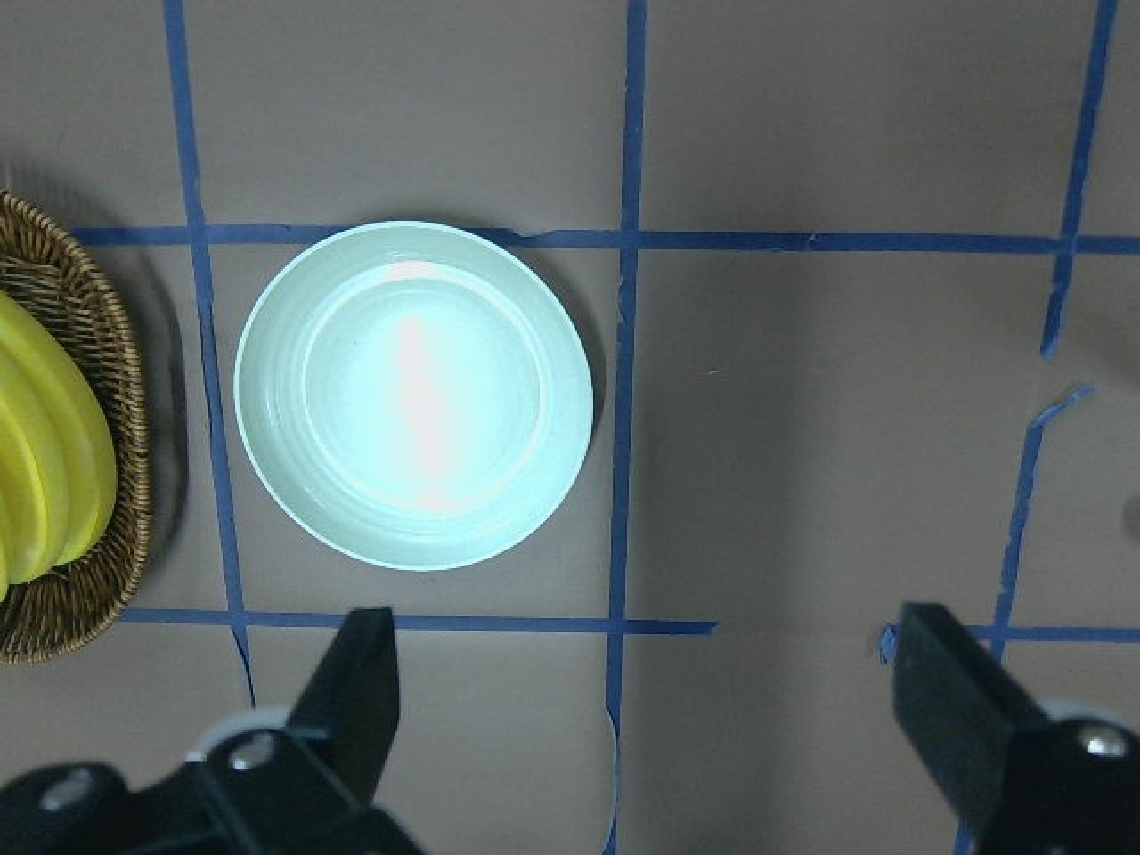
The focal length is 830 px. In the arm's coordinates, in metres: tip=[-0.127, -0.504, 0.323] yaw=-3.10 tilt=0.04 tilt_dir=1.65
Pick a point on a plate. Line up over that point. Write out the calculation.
Plate: pixel (414, 399)
Spot straight below the gripper: (616, 352)
Gap right in the picture ~ -0.115 m
Gap up in the picture ~ -0.025 m
Picture right, in the arm's axes = (cos(yaw), sin(yaw)) = (cos(-3.10), sin(-3.10)) = (-0.999, -0.042)
Picture up, in the arm's axes = (-sin(yaw), cos(yaw)) = (0.042, -0.999)
Move = gap right * picture right + gap up * picture up = -0.115 * (-0.999, -0.042) + (-0.025) * (0.042, -0.999) = (0.114, 0.030) m
New position = tip + move = (-0.127, -0.504) + (0.114, 0.030) = (-0.013, -0.474) m
Length of the move = sqrt(0.114**2 + 0.030**2) = 0.118 m
Lined up already (within 0.02 m)? 0.118 >= 0.02, so no
